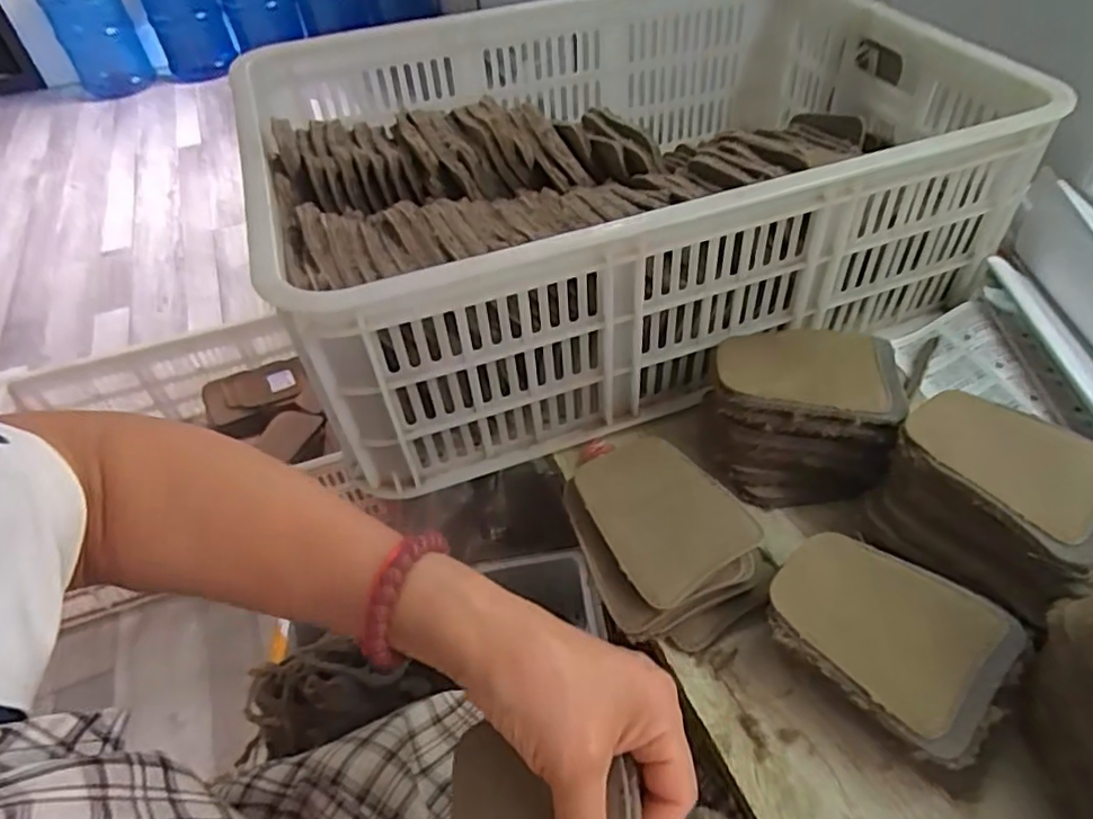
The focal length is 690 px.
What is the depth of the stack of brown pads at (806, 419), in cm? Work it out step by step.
Edges: (705, 403), (909, 403)
Physical size ≈ 15.2 cm
Size in the image = 909 − 705 = 204 px
Distance from the camera = focal length × physical size ÷ size in the image = 690 × 15.2 ÷ 204 = 51.4 cm
